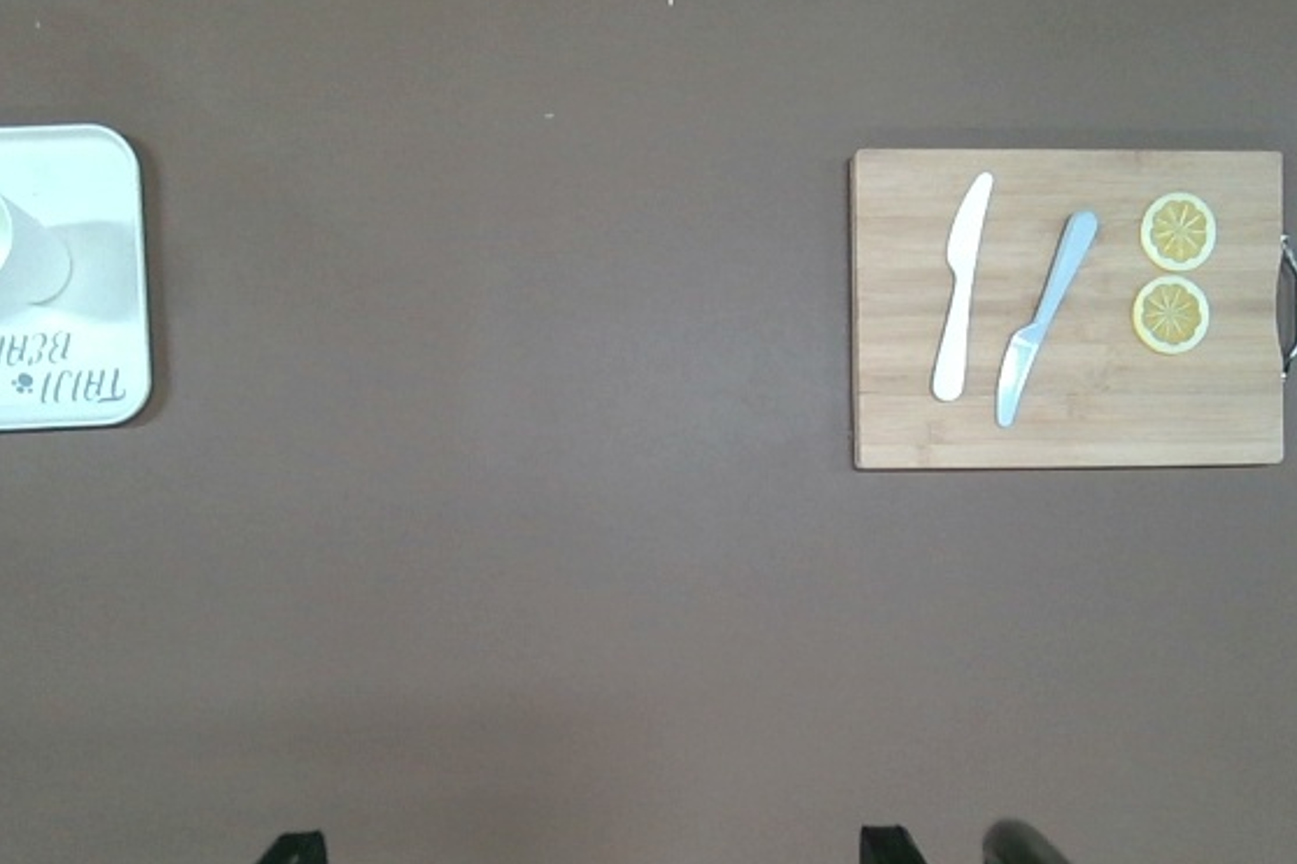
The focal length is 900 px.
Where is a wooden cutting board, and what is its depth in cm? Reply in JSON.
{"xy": [1109, 404], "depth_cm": 67.9}
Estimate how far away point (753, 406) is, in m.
0.68
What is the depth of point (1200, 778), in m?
0.69
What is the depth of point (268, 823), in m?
0.67
